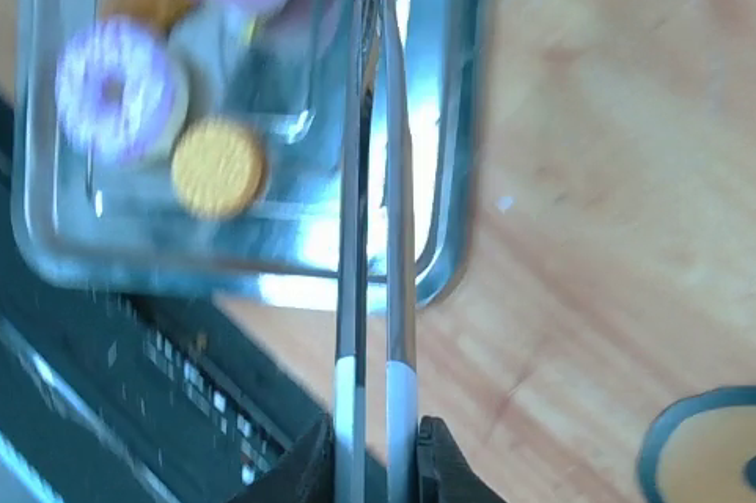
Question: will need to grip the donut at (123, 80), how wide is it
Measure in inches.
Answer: The donut at (123, 80): about 2.8 in.

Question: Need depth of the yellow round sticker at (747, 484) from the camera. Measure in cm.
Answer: Around 30.4 cm.

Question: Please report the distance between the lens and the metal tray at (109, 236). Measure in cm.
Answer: Roughly 37.9 cm from the viewpoint.

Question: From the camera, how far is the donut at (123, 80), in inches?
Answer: 13.3 in.

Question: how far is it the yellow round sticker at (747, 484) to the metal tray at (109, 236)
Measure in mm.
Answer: ~353 mm

